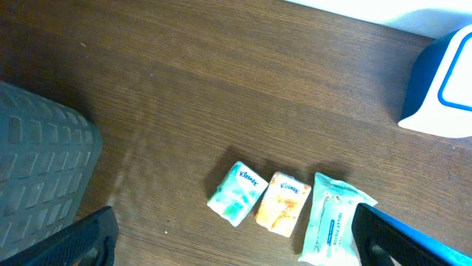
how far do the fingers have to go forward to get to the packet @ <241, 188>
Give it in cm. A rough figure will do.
19 centimeters or so.
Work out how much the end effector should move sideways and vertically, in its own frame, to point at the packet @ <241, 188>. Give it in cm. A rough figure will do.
You'd move 1 centimeter to the right and 14 centimeters down.
